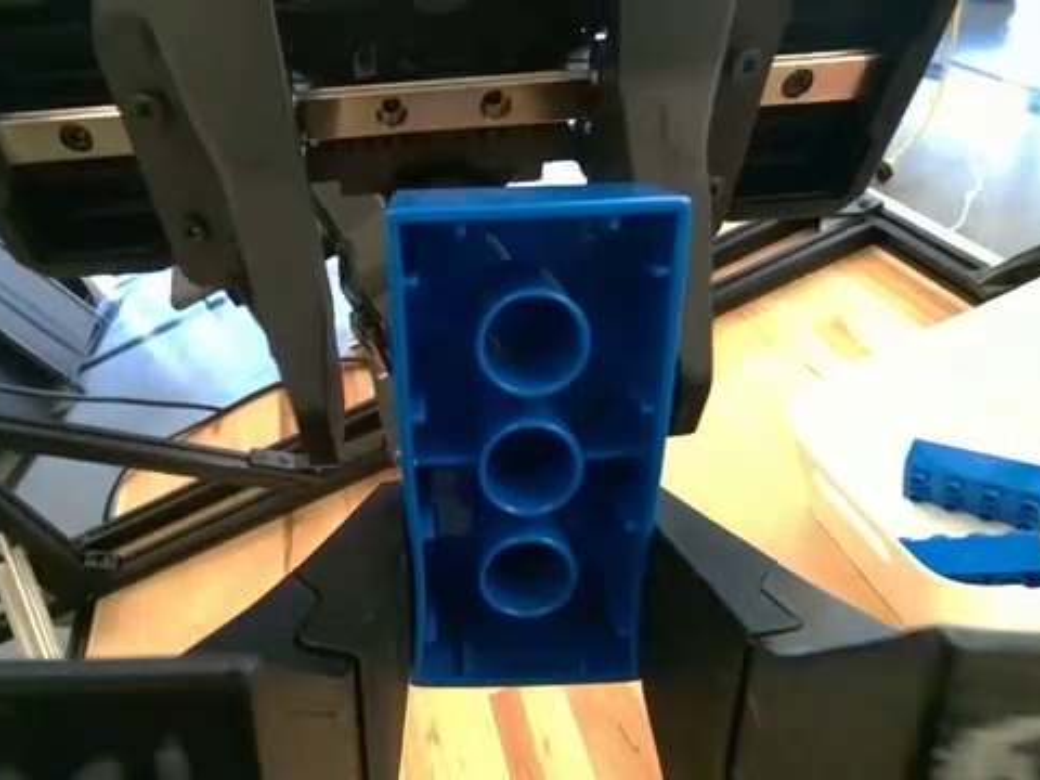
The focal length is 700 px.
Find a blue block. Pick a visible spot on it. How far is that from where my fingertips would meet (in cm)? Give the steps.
Where the fingertips would meet: at (510, 512), depth ≈ 10.9 cm
Blue block: at (536, 484), depth ≈ 9.0 cm
Ahead = object depth − fingertip depth = 9.0 − 10.9 = -1.9 cm
Right of the fingertips ≈ 0.2 cm
Down from the fingertips ≈ -0.7 cm
Total distance = √(ahead² + right² + down²) = √((-1.9)² + 0.2² + (-0.7)²) = 2.0 cm
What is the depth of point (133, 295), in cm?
337.1
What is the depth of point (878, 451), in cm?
43.7
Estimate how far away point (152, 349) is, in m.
2.827
